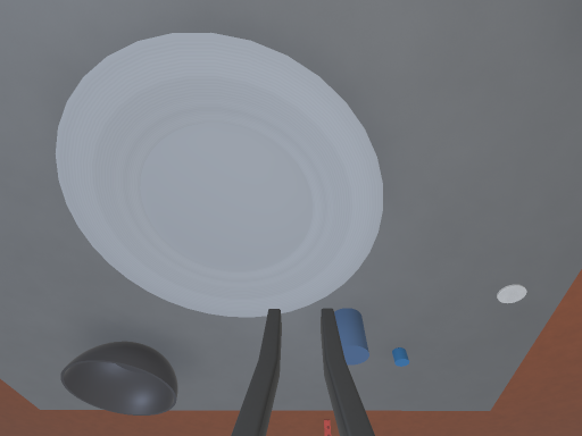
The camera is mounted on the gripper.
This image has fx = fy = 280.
Query: Is the cylinder at pixel column 351, row 335 nearer to the camera than the plate at pixel column 219, row 174, or the other way round?
Result: Should be the plate.
Query: Let me know how far beyond the coin at pixel column 512, row 293 the bowl at pixel column 123, row 380 sits along the viewing direction. Round it.
Result: About 10cm.
Query: The cap at pixel column 400, row 357 is less than 70cm from camera, true?
Result: Yep.
